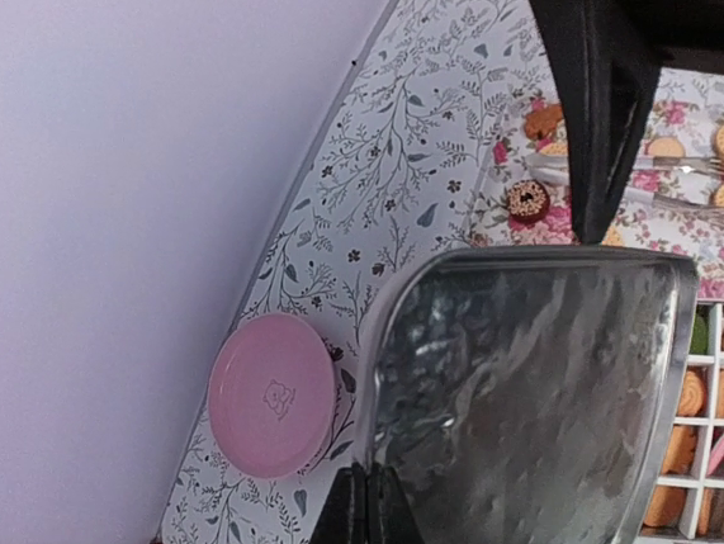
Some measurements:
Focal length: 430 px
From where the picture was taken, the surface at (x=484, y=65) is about 507 mm away.
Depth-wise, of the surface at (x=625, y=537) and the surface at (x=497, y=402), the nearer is the surface at (x=497, y=402).
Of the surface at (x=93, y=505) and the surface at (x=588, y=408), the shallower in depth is the surface at (x=588, y=408).
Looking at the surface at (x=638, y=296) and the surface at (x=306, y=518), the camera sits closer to the surface at (x=638, y=296).
